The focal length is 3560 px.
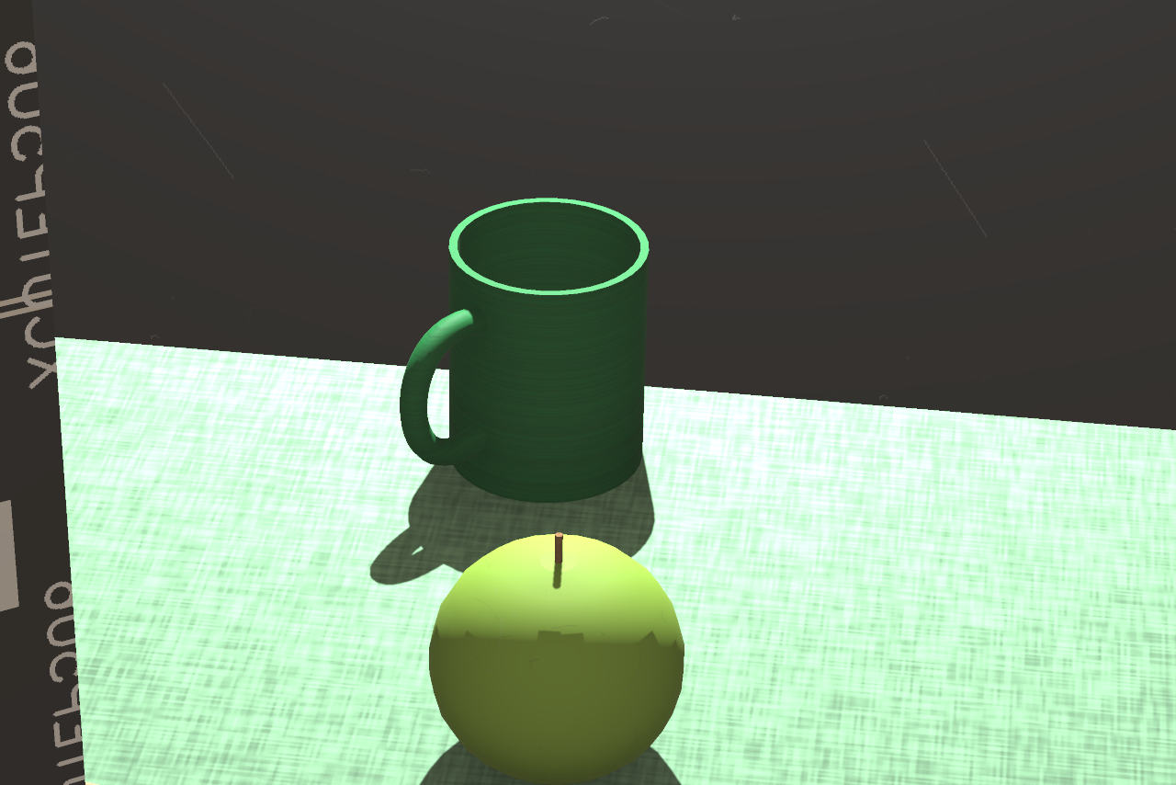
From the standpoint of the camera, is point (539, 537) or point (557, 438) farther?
point (557, 438)

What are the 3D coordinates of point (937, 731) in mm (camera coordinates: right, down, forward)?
(116, 112, 1183)

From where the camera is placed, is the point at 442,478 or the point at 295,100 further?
the point at 295,100

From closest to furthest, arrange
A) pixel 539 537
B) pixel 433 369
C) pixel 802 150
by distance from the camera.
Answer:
pixel 539 537 < pixel 433 369 < pixel 802 150

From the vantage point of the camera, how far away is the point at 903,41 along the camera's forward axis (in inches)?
56.79

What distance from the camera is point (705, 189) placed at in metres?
1.489

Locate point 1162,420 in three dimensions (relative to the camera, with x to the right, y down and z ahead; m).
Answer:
(0.245, 0.012, 1.518)

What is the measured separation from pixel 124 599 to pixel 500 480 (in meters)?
0.147

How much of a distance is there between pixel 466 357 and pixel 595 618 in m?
0.193

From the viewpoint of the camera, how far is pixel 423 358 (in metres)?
1.250

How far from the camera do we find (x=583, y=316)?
1.258m

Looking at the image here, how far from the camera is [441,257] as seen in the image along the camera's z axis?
1522mm

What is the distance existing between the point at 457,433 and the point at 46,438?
0.974ft

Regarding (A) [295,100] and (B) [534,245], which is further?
(A) [295,100]

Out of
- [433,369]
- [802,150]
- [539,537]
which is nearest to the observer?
[539,537]

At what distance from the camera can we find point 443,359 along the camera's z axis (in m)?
1.549

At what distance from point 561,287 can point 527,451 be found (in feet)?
0.246

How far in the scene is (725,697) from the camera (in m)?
1.197

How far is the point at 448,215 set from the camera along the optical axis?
1.511 m

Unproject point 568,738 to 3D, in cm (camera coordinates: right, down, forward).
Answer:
(-0.6, 10.8, 111.4)

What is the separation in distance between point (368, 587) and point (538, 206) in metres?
0.162

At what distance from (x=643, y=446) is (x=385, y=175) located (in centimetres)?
23.3

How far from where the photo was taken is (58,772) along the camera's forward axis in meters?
1.089
